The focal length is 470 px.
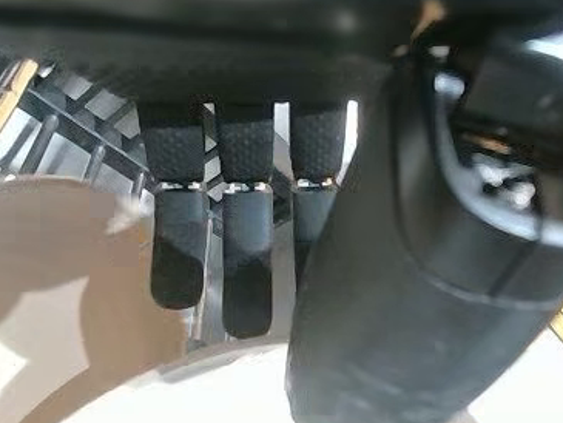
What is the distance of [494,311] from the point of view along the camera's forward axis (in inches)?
2.09

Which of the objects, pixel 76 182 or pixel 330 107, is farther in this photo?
pixel 76 182

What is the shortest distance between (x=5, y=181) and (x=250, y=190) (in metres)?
0.09

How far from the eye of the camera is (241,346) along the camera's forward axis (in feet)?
0.46

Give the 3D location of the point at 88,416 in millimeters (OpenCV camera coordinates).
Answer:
(-60, 64, 146)

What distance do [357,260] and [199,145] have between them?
0.256 feet

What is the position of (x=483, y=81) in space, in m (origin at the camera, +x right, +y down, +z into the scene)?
(0.021, -0.014, 0.049)

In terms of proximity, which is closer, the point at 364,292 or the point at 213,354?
the point at 364,292

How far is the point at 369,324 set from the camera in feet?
0.21

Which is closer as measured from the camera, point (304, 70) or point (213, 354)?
point (304, 70)

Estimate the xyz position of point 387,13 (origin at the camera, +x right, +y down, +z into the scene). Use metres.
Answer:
(0.011, -0.021, 0.050)

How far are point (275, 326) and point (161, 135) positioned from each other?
66 millimetres

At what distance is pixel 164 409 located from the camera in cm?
15.8

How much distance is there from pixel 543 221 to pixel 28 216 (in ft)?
0.57

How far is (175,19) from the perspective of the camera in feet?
0.17

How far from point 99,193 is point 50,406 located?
0.243 ft

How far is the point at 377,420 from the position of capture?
7.7 cm

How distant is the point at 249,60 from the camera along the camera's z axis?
6.4cm

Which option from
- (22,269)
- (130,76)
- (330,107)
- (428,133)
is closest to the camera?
(428,133)

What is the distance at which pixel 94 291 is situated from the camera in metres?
0.17

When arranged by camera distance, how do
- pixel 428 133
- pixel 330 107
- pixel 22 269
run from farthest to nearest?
pixel 22 269
pixel 330 107
pixel 428 133

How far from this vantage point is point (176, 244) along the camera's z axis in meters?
0.14

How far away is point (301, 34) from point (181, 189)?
0.285 feet
